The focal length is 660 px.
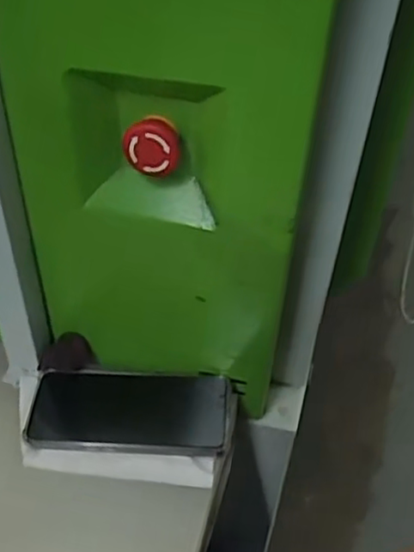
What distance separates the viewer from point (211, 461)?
0.50 m

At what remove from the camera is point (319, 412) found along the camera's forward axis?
1.52 m

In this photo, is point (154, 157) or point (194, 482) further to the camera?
point (194, 482)

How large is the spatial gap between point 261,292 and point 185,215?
82 millimetres

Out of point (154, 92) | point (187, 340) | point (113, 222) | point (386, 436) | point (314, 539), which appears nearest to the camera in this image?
point (154, 92)

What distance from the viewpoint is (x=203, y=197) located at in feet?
1.52

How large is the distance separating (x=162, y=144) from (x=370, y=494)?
124.6 cm

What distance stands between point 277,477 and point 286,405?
0.252 ft

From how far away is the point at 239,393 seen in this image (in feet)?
1.85

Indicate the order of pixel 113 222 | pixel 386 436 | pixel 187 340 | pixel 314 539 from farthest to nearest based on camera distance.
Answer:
pixel 386 436 → pixel 314 539 → pixel 187 340 → pixel 113 222

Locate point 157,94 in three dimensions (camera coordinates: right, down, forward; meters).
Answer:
(-0.032, -0.112, 0.429)

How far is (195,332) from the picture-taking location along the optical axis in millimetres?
530

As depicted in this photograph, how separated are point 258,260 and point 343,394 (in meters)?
1.16

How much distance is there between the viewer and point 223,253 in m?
0.47

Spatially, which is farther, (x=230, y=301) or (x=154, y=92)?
(x=230, y=301)

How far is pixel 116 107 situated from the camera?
0.44 metres

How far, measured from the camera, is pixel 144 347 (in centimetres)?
55.5

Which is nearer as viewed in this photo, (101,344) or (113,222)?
(113,222)

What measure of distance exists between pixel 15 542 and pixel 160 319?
0.760 ft

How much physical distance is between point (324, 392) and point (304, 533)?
0.32 meters

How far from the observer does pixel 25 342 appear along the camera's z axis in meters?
0.56

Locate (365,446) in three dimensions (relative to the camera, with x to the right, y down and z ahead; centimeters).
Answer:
(37.1, 40.2, 153.0)

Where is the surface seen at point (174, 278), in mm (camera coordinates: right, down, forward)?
(-25, 3, 499)
